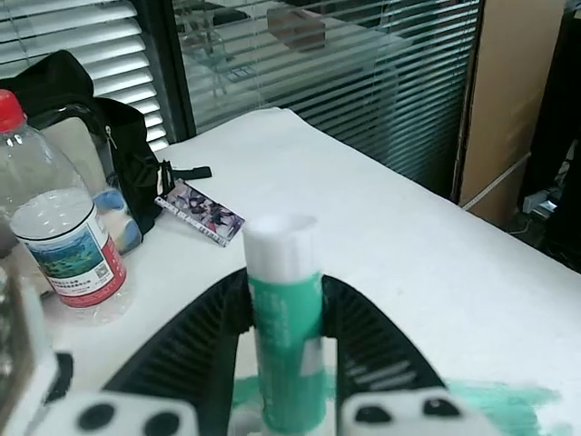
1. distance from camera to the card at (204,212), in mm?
498 millimeters.
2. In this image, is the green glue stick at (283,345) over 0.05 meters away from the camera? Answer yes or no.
Yes.
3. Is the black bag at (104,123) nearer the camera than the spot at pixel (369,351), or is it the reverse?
The spot at pixel (369,351).
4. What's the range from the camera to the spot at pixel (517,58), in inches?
40.6 inches.
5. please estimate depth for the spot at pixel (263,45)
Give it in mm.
701 millimeters.
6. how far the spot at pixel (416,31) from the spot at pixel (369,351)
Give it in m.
0.950 meters.
